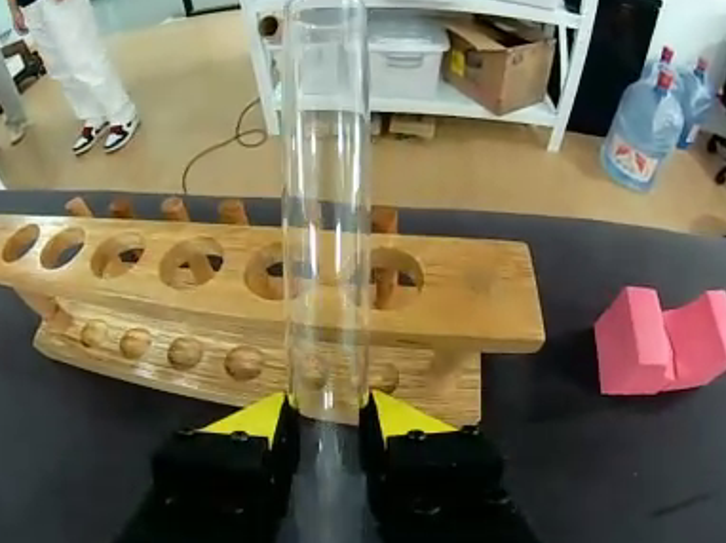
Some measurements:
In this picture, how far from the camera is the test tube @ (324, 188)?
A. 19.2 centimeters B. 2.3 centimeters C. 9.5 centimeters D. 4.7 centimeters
C. 9.5 centimeters
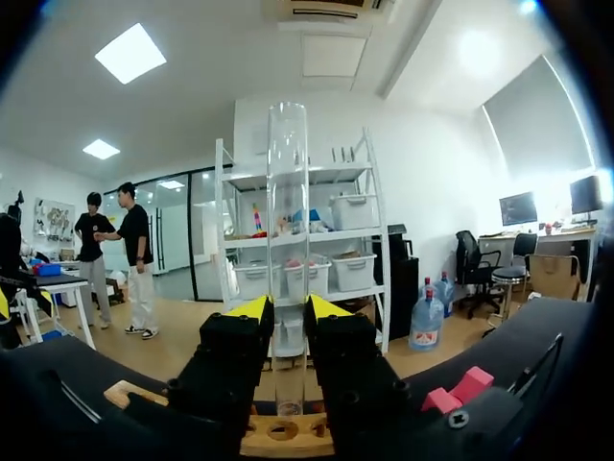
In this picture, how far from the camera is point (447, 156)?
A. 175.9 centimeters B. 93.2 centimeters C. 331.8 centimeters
A. 175.9 centimeters
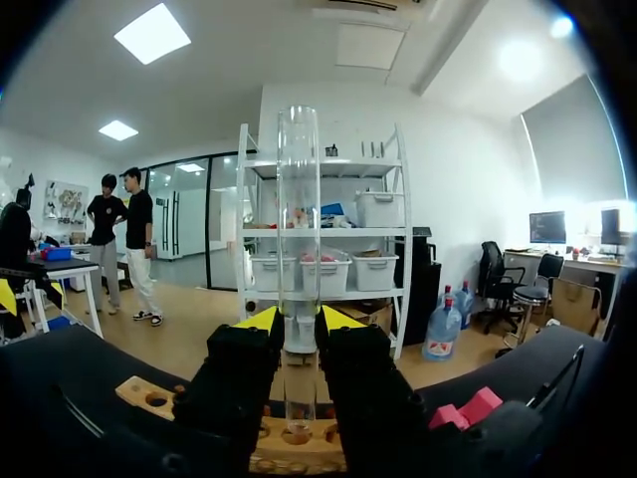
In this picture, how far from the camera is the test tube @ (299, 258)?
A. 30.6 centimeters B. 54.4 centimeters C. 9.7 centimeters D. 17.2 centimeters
C. 9.7 centimeters
